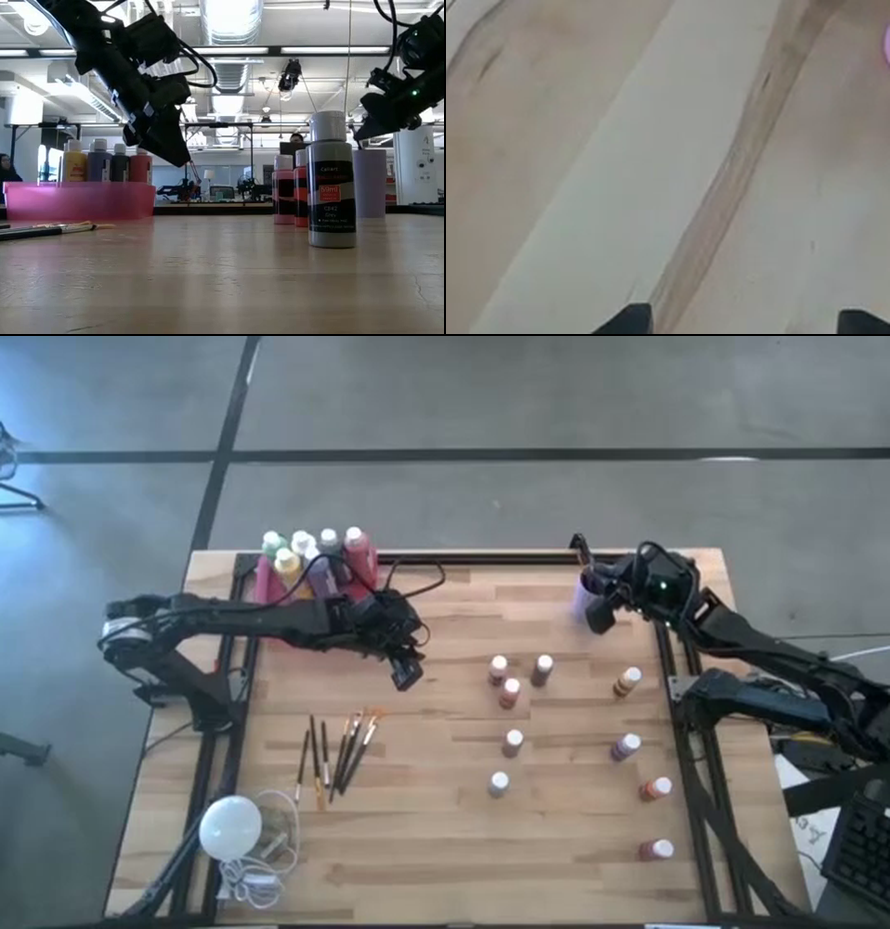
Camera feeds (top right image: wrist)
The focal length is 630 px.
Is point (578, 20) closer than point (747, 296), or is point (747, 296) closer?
point (747, 296)

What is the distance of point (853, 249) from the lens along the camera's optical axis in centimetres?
21.0

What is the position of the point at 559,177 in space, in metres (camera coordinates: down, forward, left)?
(0.004, 0.211, 0.036)

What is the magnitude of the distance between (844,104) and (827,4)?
4.3cm

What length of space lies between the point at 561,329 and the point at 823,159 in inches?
4.20

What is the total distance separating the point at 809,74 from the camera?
0.772 ft

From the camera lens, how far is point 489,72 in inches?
8.82

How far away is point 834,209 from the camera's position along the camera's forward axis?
0.216m

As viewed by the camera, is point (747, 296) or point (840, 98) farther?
point (840, 98)

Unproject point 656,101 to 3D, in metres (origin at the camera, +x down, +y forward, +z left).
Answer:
(-0.022, 0.225, 0.004)

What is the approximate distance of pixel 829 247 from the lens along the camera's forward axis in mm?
210

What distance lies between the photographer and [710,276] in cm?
20.3

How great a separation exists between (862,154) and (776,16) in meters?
0.063

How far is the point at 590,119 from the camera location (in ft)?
0.724

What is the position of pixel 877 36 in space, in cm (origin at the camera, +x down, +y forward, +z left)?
(-5.0, 24.5, -8.1)

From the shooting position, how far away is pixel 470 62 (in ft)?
0.739

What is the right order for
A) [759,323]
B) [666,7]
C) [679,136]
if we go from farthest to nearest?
[666,7] > [679,136] > [759,323]

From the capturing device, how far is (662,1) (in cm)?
24.2

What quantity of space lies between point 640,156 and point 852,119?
79 mm

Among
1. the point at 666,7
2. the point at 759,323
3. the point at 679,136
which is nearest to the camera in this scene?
the point at 759,323

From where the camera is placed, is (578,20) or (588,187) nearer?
(588,187)

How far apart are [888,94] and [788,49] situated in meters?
0.041

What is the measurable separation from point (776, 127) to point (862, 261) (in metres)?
0.056
